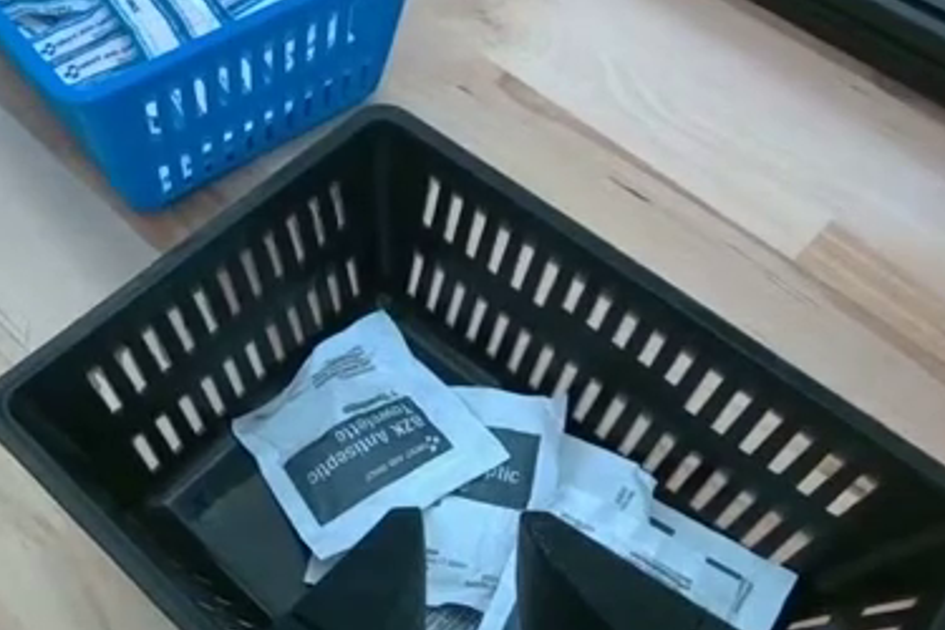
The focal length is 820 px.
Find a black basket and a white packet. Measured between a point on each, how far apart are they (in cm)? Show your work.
Black basket: at (389, 225), depth ~ 20.4 cm
White packet: at (369, 444), depth ~ 19.2 cm
Gap across the image ~ 5.4 cm
Depth gap = 20.4 - 19.2 = 1.2 cm
Straight-line distance = sqrt(gap across the image**2 + depth gap**2) = sqrt(5.4**2 + 1.2**2) = 5.5 cm
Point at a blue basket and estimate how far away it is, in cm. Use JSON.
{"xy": [210, 104], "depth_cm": 21.4}
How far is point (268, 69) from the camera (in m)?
0.216
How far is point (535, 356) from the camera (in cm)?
19.7
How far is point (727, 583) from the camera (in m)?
0.176
